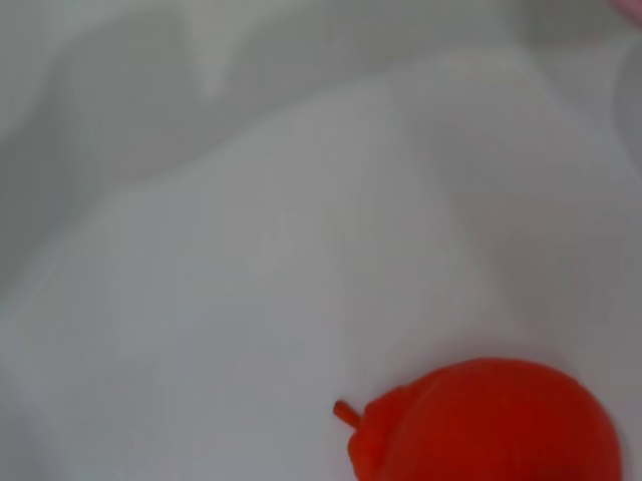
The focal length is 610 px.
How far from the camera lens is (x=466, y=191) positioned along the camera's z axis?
0.260 meters

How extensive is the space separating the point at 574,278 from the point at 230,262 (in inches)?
5.74

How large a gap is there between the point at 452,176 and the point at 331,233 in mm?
58

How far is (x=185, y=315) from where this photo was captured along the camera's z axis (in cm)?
27.3

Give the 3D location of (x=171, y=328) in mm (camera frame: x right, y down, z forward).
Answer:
(-70, 39, 273)

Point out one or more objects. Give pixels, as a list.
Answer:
- orange [492, 425]

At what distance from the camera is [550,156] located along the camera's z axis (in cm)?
25.7

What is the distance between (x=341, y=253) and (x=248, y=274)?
0.043m

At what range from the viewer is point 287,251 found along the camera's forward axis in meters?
0.271

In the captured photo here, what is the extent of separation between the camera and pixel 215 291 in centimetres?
27.3

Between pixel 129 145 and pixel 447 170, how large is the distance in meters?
0.157

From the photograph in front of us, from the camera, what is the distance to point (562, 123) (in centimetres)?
25.9

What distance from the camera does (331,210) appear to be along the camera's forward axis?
271 millimetres

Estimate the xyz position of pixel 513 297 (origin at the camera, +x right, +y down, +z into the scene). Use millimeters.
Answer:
(75, 22, 246)

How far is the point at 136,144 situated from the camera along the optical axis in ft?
0.994
